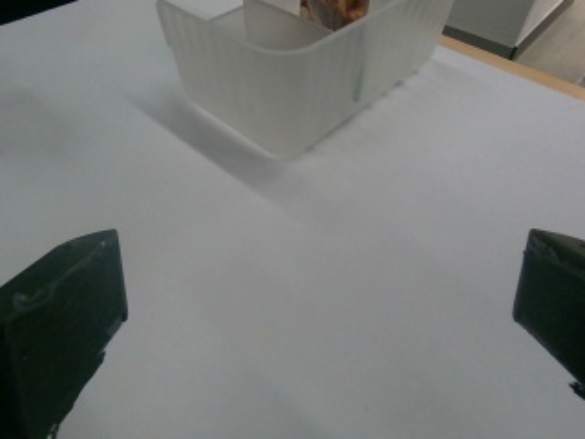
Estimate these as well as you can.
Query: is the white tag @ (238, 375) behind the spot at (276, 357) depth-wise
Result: This photo doesn't show any white tag.
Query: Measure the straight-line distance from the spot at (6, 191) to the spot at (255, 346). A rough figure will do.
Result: 22 centimeters
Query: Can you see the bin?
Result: yes
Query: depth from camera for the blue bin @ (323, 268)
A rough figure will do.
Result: I can't spot any blue bin.
